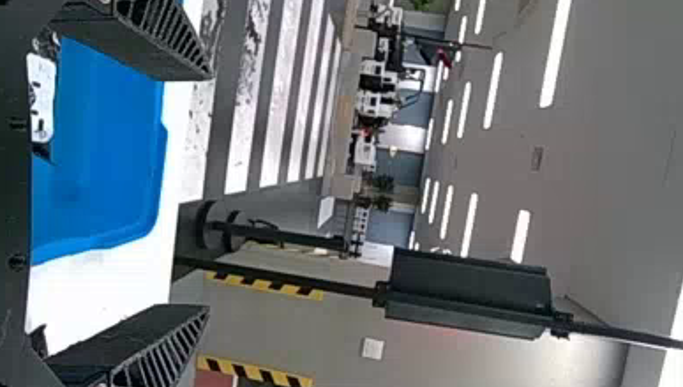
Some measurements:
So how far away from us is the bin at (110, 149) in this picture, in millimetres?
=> Estimated at 408 millimetres.
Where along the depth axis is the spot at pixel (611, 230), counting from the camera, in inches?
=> Around 103.5 inches.
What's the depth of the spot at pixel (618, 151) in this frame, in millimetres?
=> 2686 millimetres.
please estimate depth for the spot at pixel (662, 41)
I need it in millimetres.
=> 2412 millimetres or so.
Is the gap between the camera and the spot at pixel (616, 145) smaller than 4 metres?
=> Yes.
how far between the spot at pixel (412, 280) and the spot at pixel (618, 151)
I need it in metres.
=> 2.076 metres
